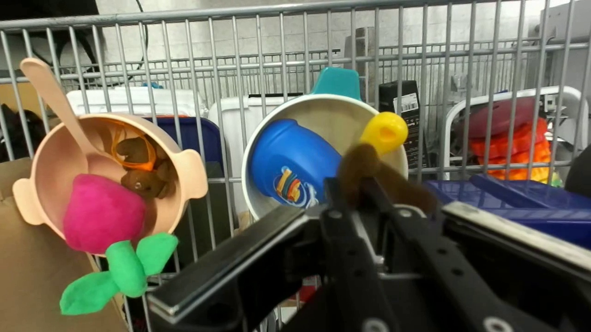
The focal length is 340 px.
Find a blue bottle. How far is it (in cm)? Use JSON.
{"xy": [290, 161], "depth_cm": 24.3}
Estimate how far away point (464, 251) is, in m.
0.12
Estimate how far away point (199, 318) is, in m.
0.08
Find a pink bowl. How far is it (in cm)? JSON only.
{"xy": [194, 178], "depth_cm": 25.8}
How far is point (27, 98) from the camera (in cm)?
69.9
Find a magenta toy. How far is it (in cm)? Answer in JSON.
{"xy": [104, 215], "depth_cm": 26.3}
